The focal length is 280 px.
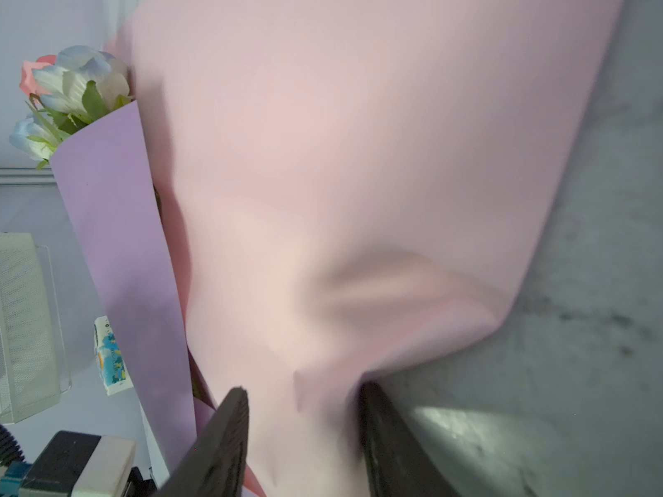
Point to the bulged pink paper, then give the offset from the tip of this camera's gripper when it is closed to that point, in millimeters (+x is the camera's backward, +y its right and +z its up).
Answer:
(339, 194), offset (14, 13, 63)

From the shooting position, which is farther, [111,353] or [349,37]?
[111,353]

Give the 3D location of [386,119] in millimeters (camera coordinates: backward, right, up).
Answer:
(-68, 13, 29)

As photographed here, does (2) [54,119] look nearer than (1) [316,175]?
No

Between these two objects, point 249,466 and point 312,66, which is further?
point 249,466

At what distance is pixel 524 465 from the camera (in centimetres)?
7.2

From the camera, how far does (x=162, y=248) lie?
0.204 meters

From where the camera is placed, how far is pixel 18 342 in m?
0.454

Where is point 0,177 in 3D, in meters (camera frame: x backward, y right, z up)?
(-0.547, -0.746, 0.150)

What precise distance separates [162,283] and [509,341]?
0.740 ft

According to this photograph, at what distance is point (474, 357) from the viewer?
0.075m

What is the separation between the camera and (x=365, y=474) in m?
0.097

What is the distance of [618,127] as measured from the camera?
0.051m

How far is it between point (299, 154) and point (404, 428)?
0.077 meters

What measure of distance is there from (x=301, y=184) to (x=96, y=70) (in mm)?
254

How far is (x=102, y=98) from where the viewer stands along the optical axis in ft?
0.728

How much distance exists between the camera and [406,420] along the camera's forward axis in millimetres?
93
